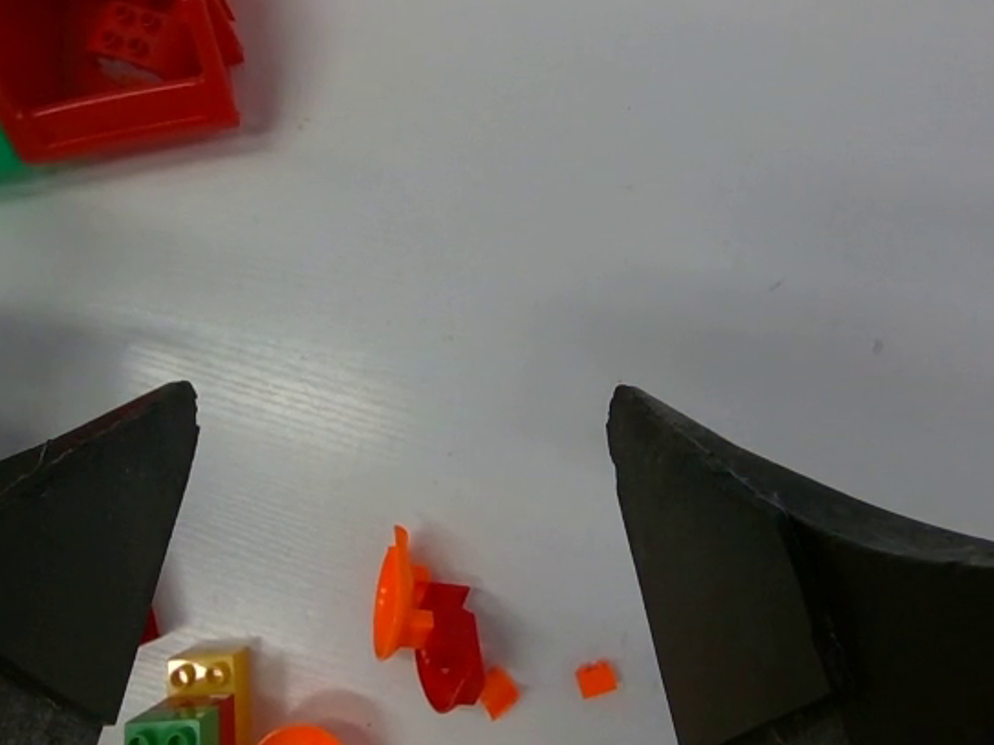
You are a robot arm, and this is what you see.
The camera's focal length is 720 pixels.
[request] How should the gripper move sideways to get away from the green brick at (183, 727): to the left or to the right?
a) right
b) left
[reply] a
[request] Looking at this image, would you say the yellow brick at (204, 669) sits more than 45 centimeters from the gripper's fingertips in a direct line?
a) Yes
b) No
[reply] b
